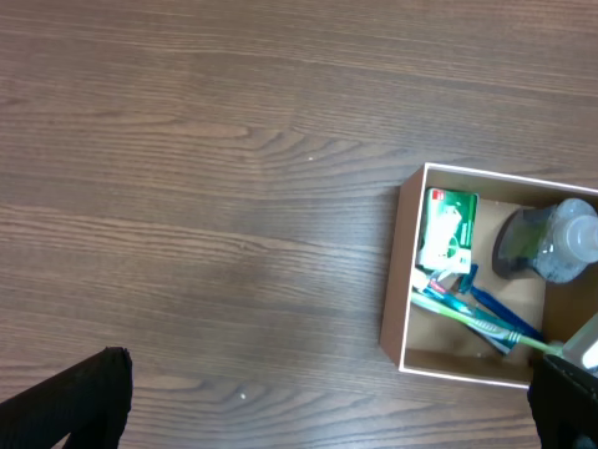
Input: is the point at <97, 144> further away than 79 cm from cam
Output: nope
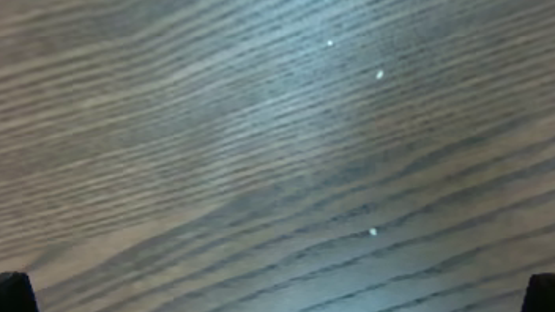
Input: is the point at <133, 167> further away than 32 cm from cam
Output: nope
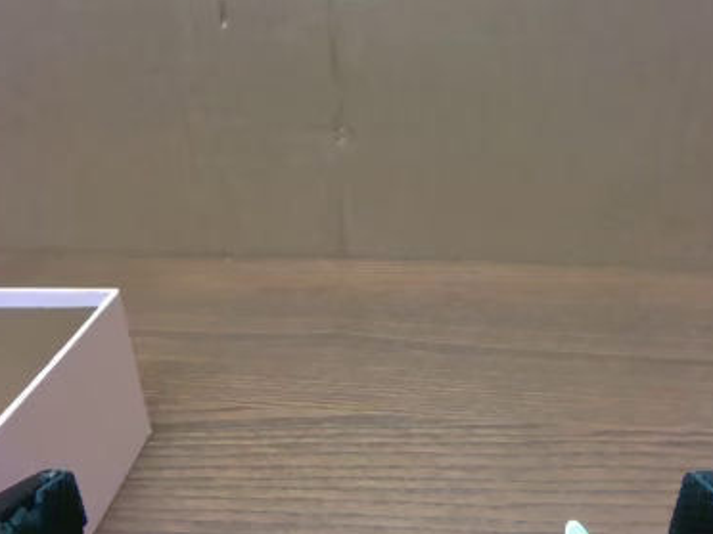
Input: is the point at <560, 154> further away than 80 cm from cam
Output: nope
